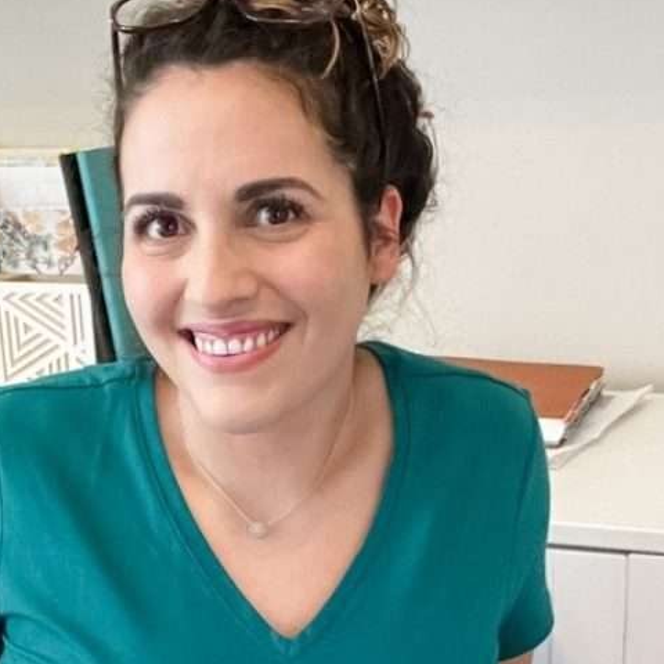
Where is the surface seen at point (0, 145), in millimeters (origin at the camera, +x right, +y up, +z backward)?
(-428, 240, -1891)

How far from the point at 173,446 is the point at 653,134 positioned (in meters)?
0.85

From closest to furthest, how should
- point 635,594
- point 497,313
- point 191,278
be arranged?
point 191,278 < point 635,594 < point 497,313

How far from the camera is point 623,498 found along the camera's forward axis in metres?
1.32

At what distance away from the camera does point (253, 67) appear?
94 cm

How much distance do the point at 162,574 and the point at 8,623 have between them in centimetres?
11

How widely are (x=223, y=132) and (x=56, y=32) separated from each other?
3.24 ft

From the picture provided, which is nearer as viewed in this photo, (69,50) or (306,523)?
(306,523)

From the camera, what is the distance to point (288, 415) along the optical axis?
1016mm

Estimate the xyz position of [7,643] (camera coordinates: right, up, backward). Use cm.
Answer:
(-23, -22, -99)

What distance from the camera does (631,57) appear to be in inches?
65.3

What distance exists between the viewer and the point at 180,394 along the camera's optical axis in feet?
3.38

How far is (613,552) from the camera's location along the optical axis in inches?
49.8

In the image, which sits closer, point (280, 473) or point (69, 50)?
point (280, 473)

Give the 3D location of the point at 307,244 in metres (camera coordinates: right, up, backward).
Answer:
(-0.02, 0.06, -0.94)

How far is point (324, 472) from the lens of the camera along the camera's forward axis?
1.07 metres

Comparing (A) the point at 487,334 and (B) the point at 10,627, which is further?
(A) the point at 487,334

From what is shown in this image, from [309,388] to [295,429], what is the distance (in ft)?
0.24

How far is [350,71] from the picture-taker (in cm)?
98

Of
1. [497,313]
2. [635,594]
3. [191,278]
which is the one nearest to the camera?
[191,278]

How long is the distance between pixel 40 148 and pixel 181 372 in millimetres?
984

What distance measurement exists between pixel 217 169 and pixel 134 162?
0.07 m

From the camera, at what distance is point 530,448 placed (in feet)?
3.70
